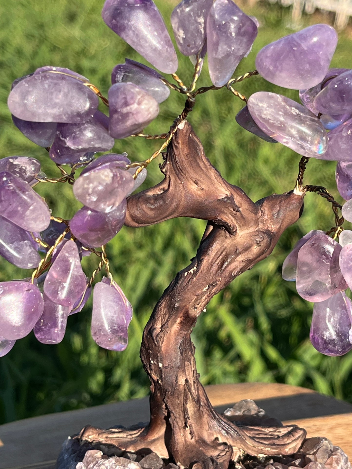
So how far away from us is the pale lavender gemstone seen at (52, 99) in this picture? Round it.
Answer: 24 cm
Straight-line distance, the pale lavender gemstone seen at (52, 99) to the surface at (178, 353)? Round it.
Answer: 10 cm
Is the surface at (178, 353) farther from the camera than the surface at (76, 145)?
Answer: yes
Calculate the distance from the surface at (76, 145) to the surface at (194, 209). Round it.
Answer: 4 cm
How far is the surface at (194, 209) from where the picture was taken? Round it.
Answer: 28 cm
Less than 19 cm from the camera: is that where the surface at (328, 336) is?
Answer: no
